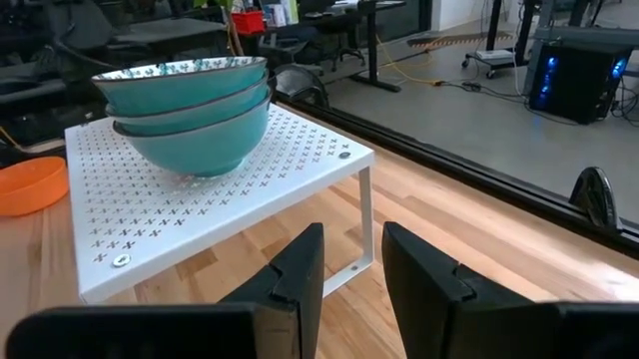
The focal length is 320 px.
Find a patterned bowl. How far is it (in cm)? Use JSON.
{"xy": [174, 121], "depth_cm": 20.2}
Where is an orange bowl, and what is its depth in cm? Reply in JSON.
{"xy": [23, 179], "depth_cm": 54.4}
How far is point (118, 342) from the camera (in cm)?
3.5
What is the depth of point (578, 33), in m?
2.25
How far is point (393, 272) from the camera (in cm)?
8.9
